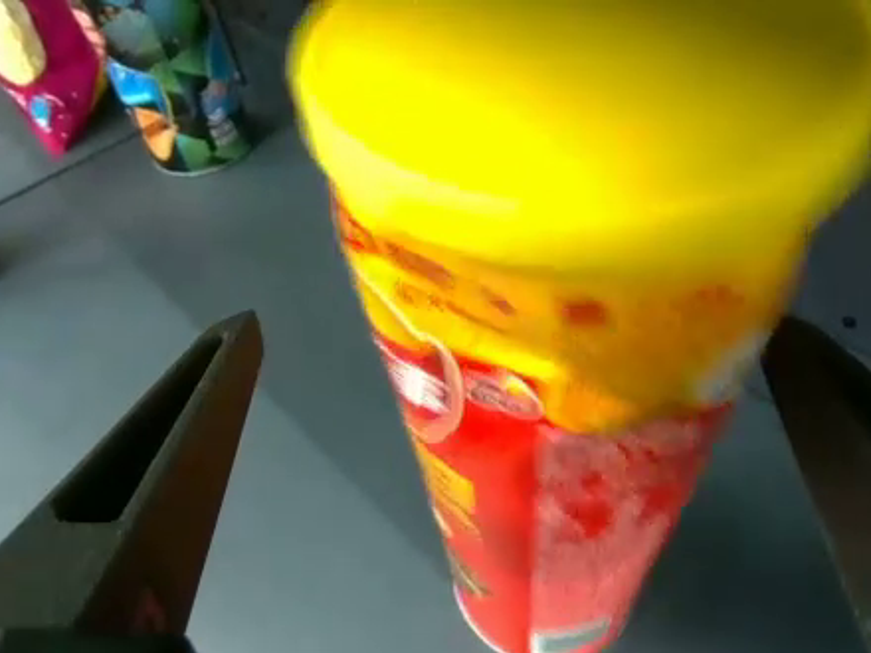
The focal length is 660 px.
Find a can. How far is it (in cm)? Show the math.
Pixel: (171, 68)
Opposite edges: (118, 95), (232, 62)
Apparent size = sqrt((232 - 118)^2 + (95 - 62)^2) = 119 px
Actual size ≈ 6.7 cm
Depth = focal length * actual size / apparent size = 660 * 6.7 / 119 = 37.2 cm
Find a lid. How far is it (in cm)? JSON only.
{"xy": [575, 117], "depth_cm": 7.2}
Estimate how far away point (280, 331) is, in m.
0.338
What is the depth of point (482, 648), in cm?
23.8
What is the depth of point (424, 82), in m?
0.077
